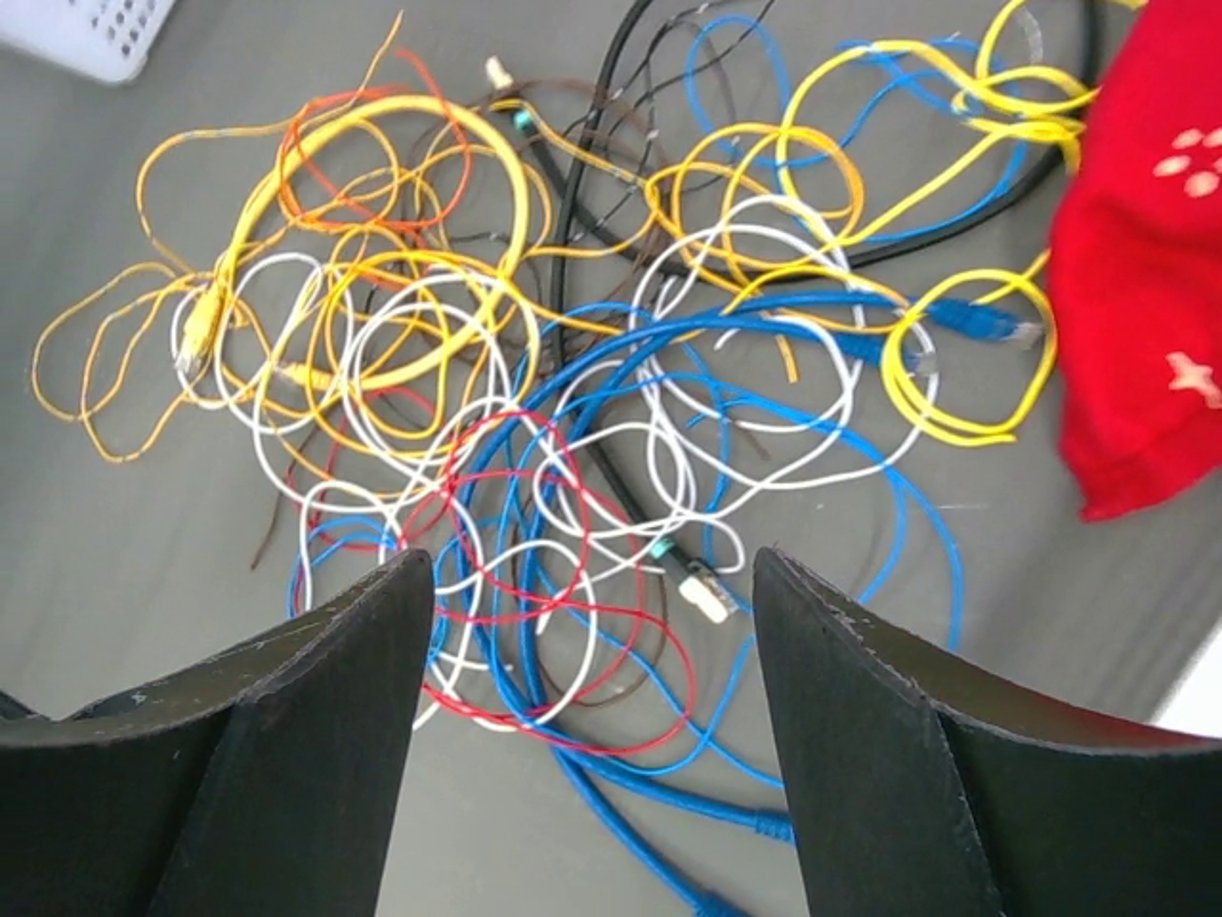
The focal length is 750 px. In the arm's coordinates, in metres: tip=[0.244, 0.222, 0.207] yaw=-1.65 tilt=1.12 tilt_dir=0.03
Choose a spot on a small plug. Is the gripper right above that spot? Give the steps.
Small plug: pixel (707, 598)
Where the gripper would land: (693, 609)
Error right in the image ~ 0.008 m
Error up in the image ~ 0.005 m
Image right, in the arm's axes = (cos(yaw), sin(yaw)) = (cos(-1.65), sin(-1.65)) = (-0.079, -0.997)
Image up, in the arm's axes = (-sin(yaw), cos(yaw)) = (0.997, -0.079)
Move = error right * image right + error up * image up = 0.008 * (-0.079, -0.997) + 0.005 * (0.997, -0.079) = (0.004, -0.008) m
Goal = tip + move = (0.244, 0.222) + (0.004, -0.008) = (0.248, 0.214) m
Distance to move = sqrt(0.004**2 + (-0.008)**2) = 0.009 m
Lined up (within 0.02 m)? 0.009 < 0.02, so yes
